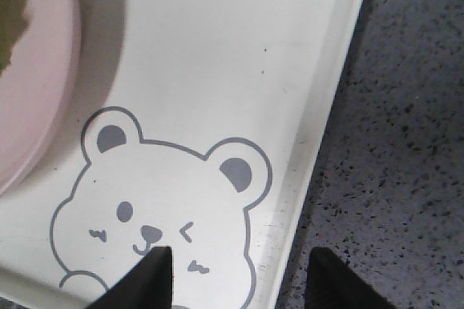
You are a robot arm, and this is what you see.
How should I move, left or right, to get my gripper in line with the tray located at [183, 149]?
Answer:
left
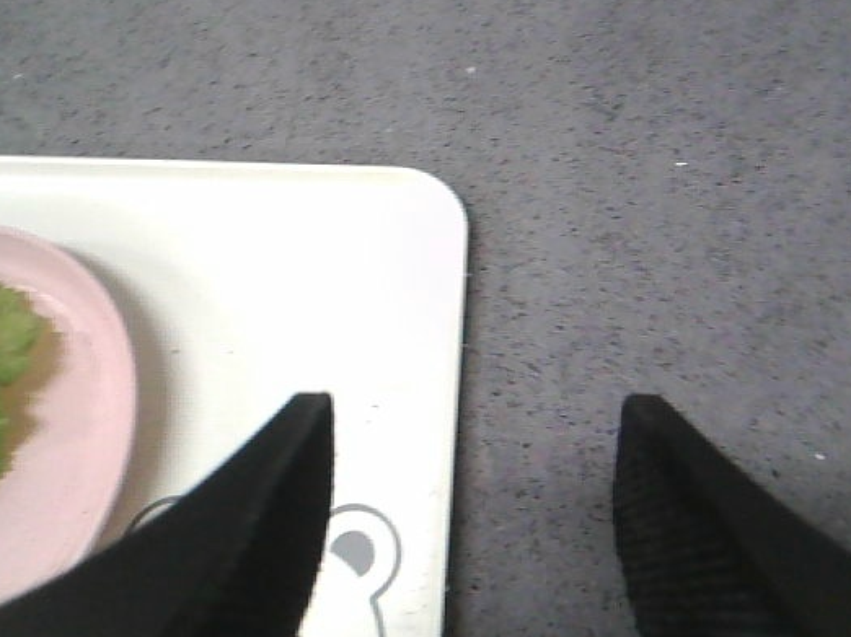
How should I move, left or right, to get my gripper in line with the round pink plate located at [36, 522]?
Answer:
left
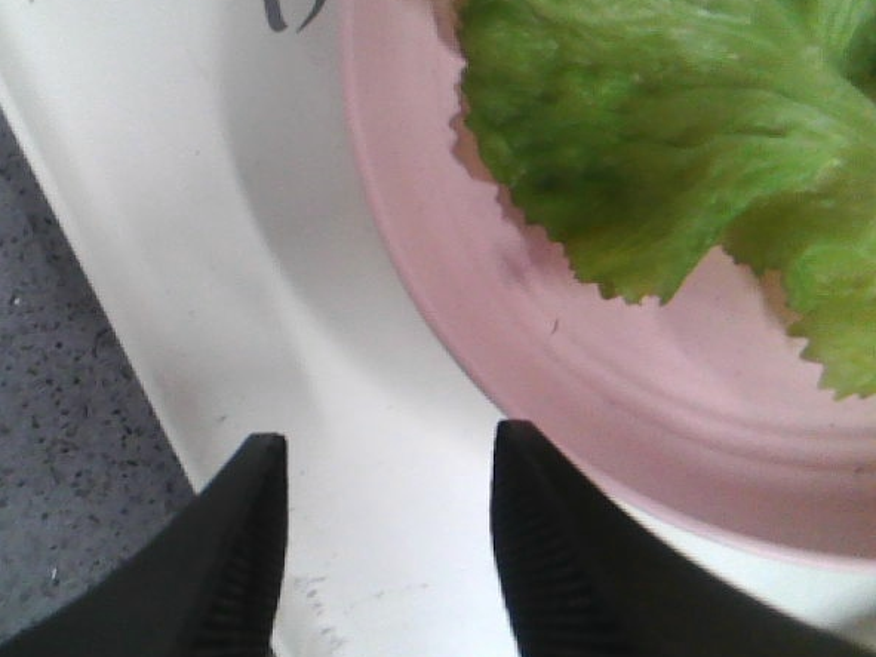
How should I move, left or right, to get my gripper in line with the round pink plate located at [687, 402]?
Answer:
right
